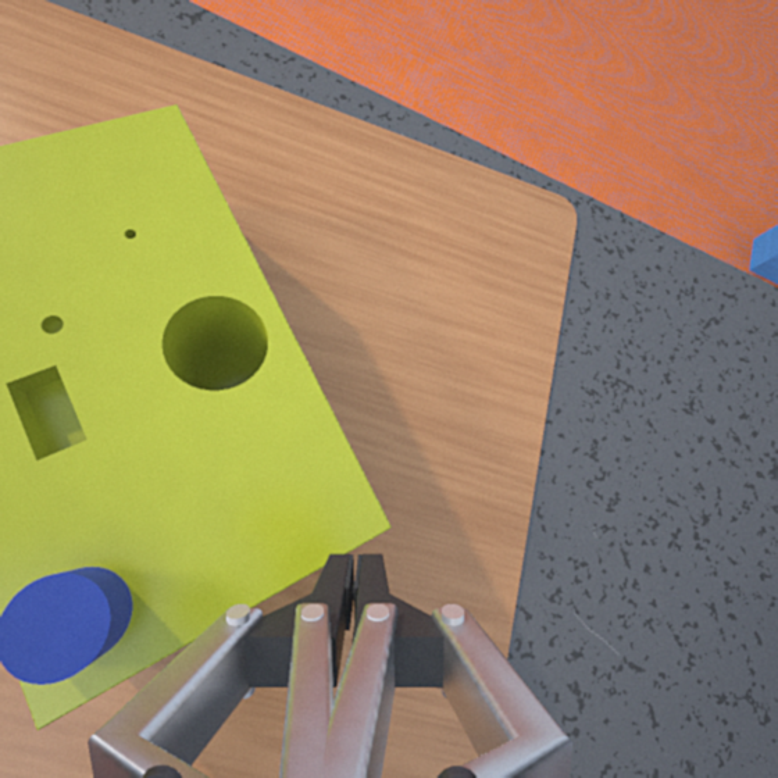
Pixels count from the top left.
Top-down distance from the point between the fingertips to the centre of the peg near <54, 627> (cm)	8.7
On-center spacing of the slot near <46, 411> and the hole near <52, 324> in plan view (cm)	3.5
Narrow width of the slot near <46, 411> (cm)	1.7
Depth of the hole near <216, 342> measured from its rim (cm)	6.7
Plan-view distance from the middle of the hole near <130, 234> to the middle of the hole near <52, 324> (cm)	4.8
